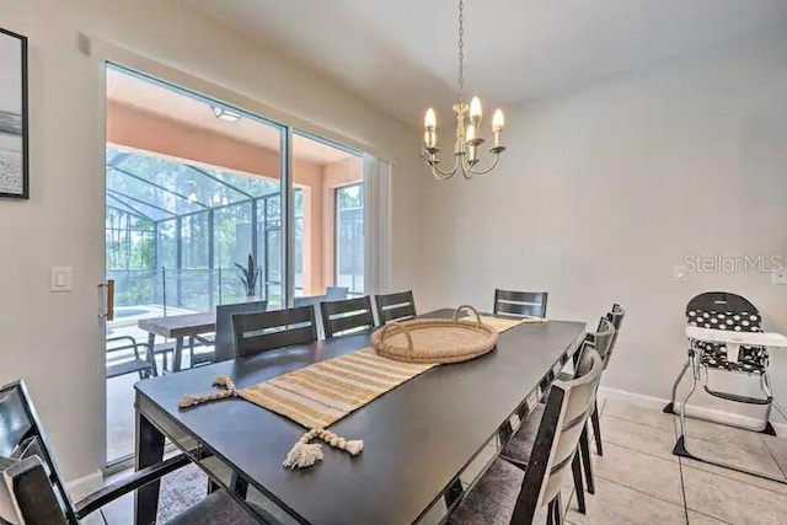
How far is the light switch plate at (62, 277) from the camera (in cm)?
173.4
